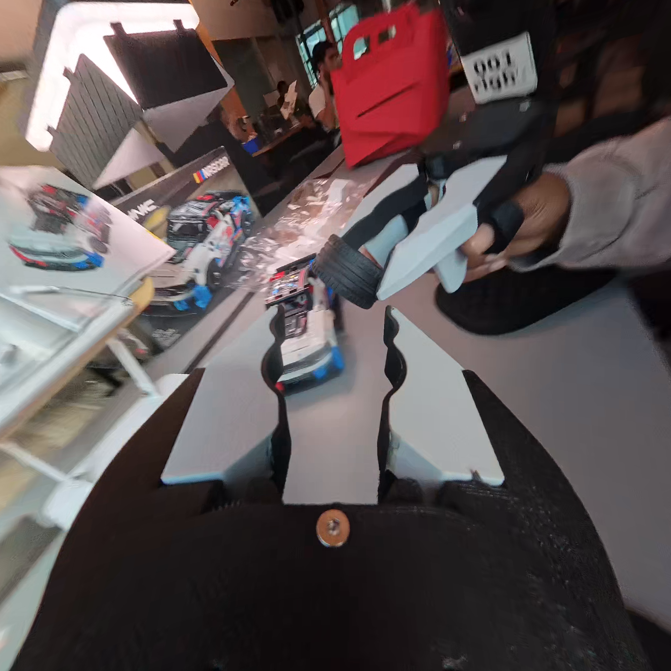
> Camera-to-surface at (131, 313) range? Roughly is fine.
37 cm
> Which of these two is further from the camera: the surface at (177, 252), the surface at (580, 506)?
The surface at (177, 252)
> For this image, is the surface at (252, 339) less than 4.7 cm away from the camera? Answer yes or no.
No
> Say the depth of the white-and-blue brick race car at (308, 341). Roughly is fine.
35 cm
> Please tell me the depth of the surface at (93, 161) as seen from the camera. Roughly is fine.
44 cm
> How far off is the surface at (580, 506) from the white-and-blue brick race car at (308, 341)? Roughly is fine.
30 cm
